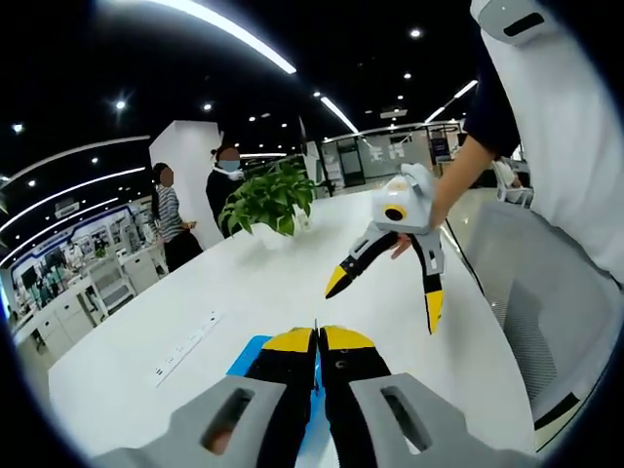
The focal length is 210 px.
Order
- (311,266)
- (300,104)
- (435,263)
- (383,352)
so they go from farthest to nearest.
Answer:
1. (300,104)
2. (311,266)
3. (383,352)
4. (435,263)

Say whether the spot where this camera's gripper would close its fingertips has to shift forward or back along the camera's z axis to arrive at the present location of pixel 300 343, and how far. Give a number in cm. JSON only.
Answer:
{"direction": "back", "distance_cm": 2.7}

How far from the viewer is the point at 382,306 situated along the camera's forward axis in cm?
35.6

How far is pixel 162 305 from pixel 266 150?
210.52 inches

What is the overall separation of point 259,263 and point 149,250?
7.619 ft

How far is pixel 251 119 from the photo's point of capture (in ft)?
12.55

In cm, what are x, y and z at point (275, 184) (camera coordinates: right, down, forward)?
(-15.2, -18.4, 73.7)

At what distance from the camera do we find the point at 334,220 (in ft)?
3.43

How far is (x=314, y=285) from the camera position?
494mm

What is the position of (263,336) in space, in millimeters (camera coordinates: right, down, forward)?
(-79, 155, 276)

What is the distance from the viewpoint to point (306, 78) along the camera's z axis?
295.1 cm

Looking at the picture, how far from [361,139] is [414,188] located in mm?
5824

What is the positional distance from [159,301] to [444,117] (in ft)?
22.65

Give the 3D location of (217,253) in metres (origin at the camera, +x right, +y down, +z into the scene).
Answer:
(-0.509, 0.096, 0.977)

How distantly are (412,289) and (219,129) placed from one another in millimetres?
4368

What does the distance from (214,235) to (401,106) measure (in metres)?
5.58

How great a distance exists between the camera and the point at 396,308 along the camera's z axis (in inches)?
13.38

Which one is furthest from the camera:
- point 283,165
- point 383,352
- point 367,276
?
point 283,165

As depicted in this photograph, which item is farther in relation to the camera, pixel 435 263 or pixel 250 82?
pixel 250 82

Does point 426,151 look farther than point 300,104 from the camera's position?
Yes

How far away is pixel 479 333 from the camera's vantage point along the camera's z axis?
8.24 inches

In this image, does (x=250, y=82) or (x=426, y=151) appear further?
(x=426, y=151)

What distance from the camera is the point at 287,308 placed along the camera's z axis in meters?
0.42

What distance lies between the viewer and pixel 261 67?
2.32 meters

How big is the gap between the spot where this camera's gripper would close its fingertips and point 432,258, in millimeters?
178

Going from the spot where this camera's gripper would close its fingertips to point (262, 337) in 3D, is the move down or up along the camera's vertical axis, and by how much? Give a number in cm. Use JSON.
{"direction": "down", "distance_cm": 9.8}

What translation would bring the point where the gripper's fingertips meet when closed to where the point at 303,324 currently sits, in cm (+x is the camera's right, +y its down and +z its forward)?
(-2.7, 11.1, 24.8)
